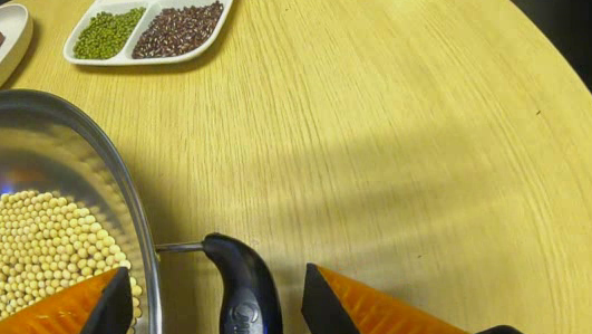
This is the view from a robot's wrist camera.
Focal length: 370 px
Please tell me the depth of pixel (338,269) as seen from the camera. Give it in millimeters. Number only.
181

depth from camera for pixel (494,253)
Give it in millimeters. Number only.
176

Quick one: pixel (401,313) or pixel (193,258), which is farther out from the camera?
pixel (193,258)

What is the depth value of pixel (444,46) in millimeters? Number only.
249

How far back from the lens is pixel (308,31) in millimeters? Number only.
264

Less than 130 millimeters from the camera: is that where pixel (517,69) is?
No

